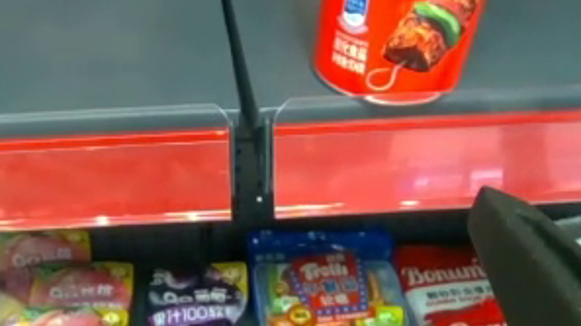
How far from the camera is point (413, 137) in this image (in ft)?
0.925

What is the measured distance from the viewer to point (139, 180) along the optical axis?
0.261 m

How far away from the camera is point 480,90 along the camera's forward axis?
29.6 cm

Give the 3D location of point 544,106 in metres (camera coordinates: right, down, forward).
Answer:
(0.105, -0.023, 0.297)

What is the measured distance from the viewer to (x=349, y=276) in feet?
2.199

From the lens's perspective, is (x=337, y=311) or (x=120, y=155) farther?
(x=337, y=311)

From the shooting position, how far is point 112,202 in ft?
0.855

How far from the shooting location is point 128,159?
25.9 centimetres

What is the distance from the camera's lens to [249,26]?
0.334 meters

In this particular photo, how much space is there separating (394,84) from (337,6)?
3.9 cm

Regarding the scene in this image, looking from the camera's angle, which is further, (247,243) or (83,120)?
(247,243)

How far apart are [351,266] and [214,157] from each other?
437 millimetres

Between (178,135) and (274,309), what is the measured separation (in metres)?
0.399

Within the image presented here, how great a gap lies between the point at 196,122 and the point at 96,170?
0.150 feet

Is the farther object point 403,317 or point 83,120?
point 403,317

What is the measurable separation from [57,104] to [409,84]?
14.6cm

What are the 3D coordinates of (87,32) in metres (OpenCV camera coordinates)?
(-0.102, -0.066, 0.319)

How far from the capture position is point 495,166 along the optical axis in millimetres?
293

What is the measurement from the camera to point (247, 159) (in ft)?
0.898

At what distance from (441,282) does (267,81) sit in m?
0.456

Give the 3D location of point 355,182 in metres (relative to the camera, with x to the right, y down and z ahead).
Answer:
(0.026, 0.009, 0.281)
